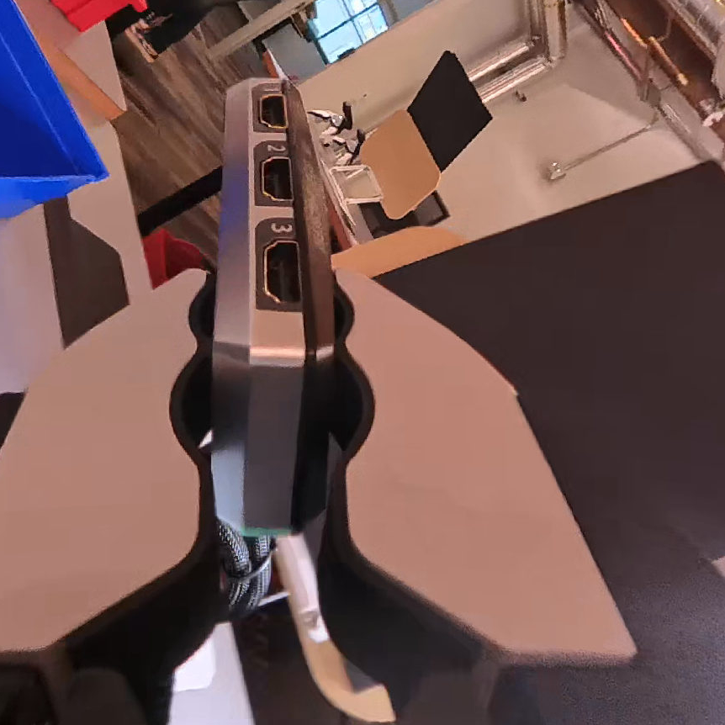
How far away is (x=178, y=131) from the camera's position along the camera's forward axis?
3.962 metres

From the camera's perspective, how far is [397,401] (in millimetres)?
95

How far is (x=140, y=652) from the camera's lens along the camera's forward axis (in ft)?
0.226

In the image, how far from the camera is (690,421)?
1.802ft

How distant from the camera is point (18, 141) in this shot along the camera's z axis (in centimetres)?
58.4

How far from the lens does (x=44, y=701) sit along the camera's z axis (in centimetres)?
6.1

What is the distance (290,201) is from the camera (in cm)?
11.4

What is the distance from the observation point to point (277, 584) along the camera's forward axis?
56.2 cm

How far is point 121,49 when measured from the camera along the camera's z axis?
137.95 inches
